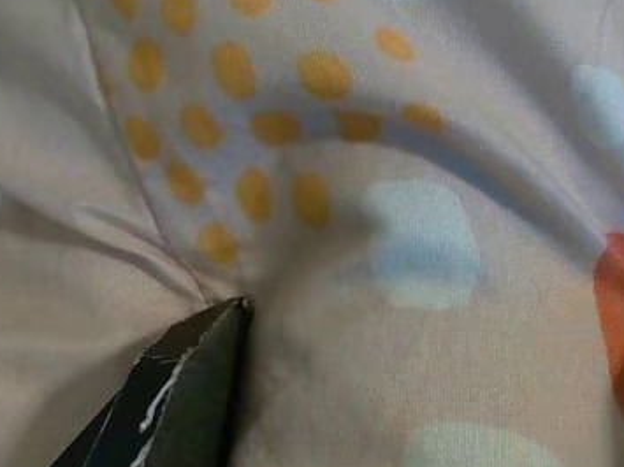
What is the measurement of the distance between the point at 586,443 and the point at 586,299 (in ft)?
0.066

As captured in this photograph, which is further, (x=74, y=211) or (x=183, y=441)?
(x=74, y=211)

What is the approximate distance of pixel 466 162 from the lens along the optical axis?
0.097m

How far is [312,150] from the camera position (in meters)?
0.102

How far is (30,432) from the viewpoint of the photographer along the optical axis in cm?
10.9

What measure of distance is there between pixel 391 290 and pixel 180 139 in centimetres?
3.7

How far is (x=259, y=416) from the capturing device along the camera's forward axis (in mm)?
96

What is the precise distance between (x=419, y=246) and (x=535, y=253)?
17 millimetres

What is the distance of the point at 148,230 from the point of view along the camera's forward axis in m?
0.113

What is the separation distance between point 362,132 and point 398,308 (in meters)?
0.024

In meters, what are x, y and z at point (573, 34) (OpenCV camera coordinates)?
(0.037, -0.028, 0.096)

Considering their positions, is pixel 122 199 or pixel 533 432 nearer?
pixel 533 432

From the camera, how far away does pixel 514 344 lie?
0.093m

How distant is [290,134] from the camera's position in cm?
10.1

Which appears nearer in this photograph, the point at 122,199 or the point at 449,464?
the point at 449,464

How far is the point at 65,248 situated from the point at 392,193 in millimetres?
51

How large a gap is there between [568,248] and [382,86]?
1.42 inches

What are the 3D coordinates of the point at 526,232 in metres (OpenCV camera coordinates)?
(0.031, 0.000, 0.100)

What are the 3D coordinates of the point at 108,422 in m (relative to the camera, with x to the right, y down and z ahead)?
(-0.022, 0.020, 0.082)

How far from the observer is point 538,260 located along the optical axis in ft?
0.324

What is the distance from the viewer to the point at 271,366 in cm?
9.9
